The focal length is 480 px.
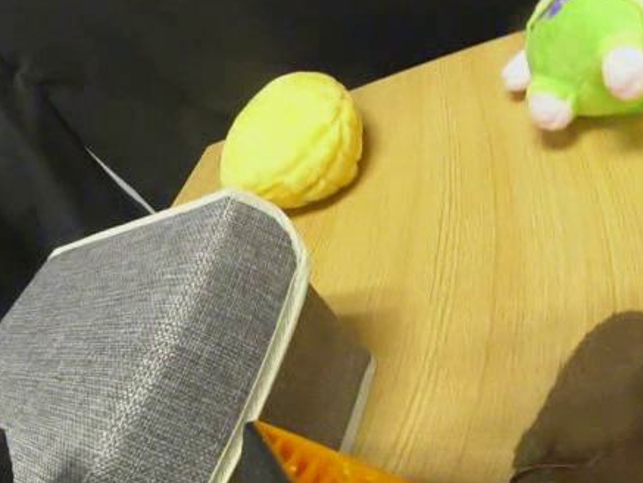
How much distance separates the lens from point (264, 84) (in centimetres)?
80.1

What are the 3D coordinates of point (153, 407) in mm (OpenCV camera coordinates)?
(-53, 66, 149)

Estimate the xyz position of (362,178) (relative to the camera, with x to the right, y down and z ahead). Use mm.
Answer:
(46, -74, 513)

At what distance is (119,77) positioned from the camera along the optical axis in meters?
0.847

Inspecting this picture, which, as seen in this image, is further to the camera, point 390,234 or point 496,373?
point 390,234

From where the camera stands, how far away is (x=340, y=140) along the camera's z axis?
46.4cm

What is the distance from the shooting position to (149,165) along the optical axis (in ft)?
3.374

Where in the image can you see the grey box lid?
(130,392)

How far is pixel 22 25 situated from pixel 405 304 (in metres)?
0.939

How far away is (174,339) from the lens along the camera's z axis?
164 mm

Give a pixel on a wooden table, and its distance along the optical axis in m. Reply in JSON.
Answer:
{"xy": [490, 274], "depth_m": 0.351}

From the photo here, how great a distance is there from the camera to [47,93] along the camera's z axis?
2.865 feet

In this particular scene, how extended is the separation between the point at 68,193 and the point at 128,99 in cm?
25.8

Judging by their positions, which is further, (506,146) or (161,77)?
(161,77)

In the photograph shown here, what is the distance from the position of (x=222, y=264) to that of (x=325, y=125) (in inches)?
12.02

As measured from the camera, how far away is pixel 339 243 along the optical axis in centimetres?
47.0

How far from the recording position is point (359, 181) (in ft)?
1.680

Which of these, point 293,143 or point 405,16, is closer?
point 293,143

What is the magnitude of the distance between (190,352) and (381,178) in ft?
1.201
